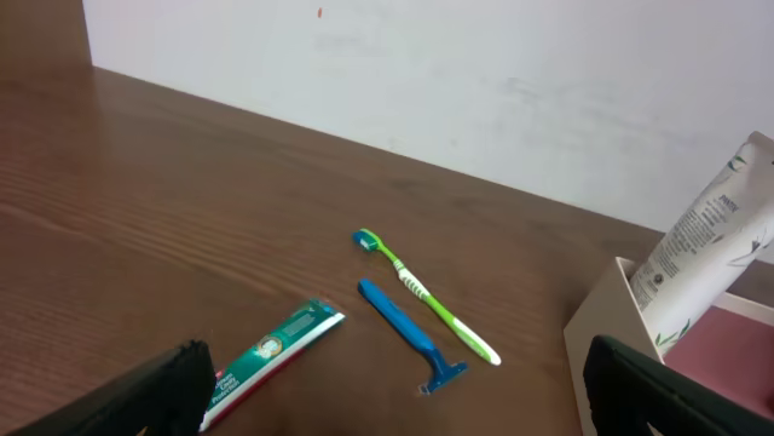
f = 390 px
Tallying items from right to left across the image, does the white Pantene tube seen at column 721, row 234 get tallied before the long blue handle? yes
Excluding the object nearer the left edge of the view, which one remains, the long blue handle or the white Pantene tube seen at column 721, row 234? the white Pantene tube
